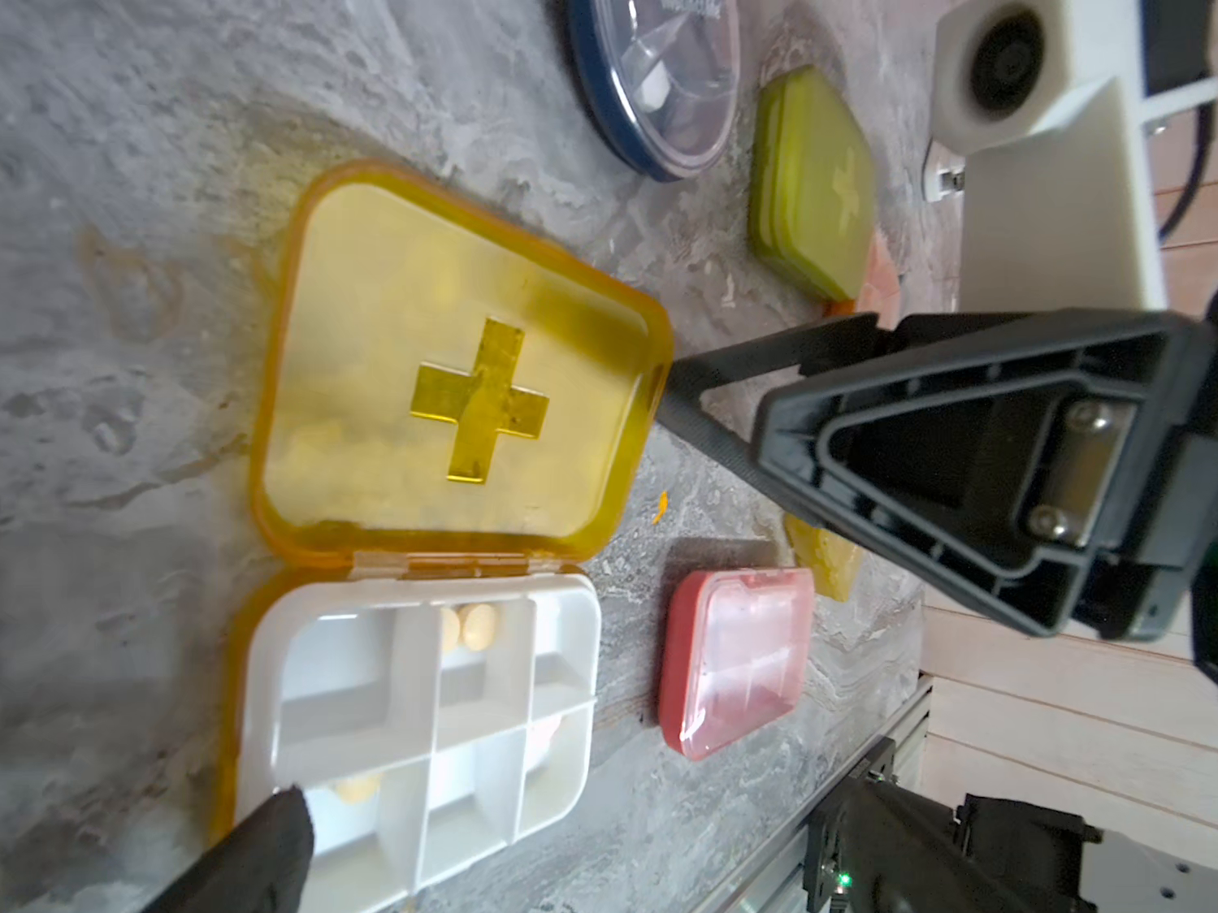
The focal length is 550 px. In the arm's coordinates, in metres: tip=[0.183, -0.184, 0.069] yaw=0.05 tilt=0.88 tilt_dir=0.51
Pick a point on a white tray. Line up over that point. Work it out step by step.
White tray: at (466, 725)
Where the gripper would land: (448, 729)
Gap right in the image ≈ 0.007 m
Gap up in the image ≈ -0.002 m
Image right, in the arm's axes = (cos(yaw), sin(yaw)) = (cos(0.05), sin(0.05)) = (0.999, 0.050)
Image up, in the arm's axes = (-sin(yaw), cos(yaw)) = (-0.050, 0.999)
Move = gap right × image right + gap up × image up = 0.007 × (0.999, 0.050) + (-0.002) × (-0.050, 0.999) = (0.007, -0.002) m
Goal = tip + move = (0.183, -0.184) + (0.007, -0.002) = (0.190, -0.186) m
Length of the move = √(0.007² + (-0.002)²) = 0.007 m
Lined up before moving (within 0.02 m)? 0.007 < 0.02, so yes
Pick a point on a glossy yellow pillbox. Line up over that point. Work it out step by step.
Glossy yellow pillbox: at (471, 363)
Where the gripper would land: (448, 729)
Gap right in the image ≈ 0.021 m
Gap up in the image ≈ 0.077 m
Image right, in the arm's axes = (cos(yaw), sin(yaw)) = (cos(0.05), sin(0.05)) = (0.999, 0.050)
Image up, in the arm's axes = (-sin(yaw), cos(yaw)) = (-0.050, 0.999)
Move = gap right × image right + gap up × image up = 0.021 × (0.999, 0.050) + 0.077 × (-0.050, 0.999) = (0.017, 0.078) m
Goal = tip + move = (0.183, -0.184) + (0.017, 0.078) = (0.200, -0.106) m
Length of the move = √(0.017² + 0.078²) = 0.080 m
Lined up before moving (within 0.02 m)? 0.080 ≥ 0.02, so no
